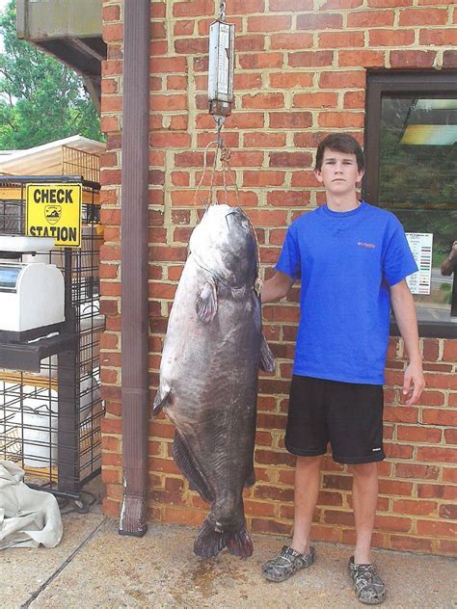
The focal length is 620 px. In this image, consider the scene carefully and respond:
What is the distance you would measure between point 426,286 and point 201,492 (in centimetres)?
158

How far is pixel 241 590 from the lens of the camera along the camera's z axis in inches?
110

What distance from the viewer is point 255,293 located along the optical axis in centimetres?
245

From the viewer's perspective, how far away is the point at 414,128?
3184 mm

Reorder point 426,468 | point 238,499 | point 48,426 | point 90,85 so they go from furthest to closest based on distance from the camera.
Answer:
point 90,85 → point 48,426 → point 426,468 → point 238,499

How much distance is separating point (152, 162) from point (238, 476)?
1.65 m

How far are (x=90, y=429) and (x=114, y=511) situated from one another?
1.91 ft

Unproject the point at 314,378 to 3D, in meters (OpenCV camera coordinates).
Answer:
(0.39, 0.33, 2.78)

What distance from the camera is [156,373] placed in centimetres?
330

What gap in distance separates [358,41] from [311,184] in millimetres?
710

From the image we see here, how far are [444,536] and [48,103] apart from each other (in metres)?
30.1

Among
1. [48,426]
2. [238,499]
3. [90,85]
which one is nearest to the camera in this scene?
[238,499]

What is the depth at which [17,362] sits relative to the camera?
315cm

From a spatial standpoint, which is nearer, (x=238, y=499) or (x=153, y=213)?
(x=238, y=499)

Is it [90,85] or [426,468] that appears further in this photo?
[90,85]

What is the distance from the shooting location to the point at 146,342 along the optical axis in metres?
3.23

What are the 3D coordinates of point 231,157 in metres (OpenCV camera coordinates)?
(0.02, -0.75, 3.16)

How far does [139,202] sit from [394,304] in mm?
1355

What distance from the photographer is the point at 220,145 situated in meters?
2.48

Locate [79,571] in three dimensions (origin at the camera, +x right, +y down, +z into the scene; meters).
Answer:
(-0.70, 1.25, 2.90)

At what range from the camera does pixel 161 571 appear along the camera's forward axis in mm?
2916

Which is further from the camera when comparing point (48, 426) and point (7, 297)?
point (48, 426)

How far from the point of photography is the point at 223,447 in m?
2.56
